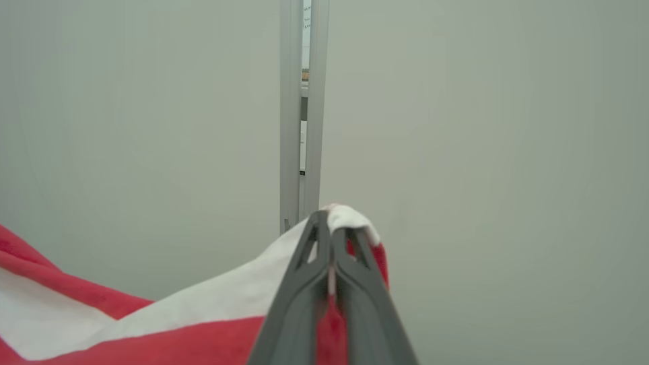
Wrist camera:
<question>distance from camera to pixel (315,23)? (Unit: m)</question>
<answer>roughly 0.579 m</answer>
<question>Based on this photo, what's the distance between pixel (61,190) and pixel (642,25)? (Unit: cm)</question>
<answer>roughly 121.4 cm</answer>
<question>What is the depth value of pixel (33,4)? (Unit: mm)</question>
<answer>roughly 725 mm</answer>
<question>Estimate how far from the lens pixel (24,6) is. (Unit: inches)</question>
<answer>roughly 28.9 in</answer>
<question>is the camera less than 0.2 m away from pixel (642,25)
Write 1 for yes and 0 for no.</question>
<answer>0</answer>
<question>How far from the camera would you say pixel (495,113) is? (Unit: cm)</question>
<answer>roughly 54.2 cm</answer>
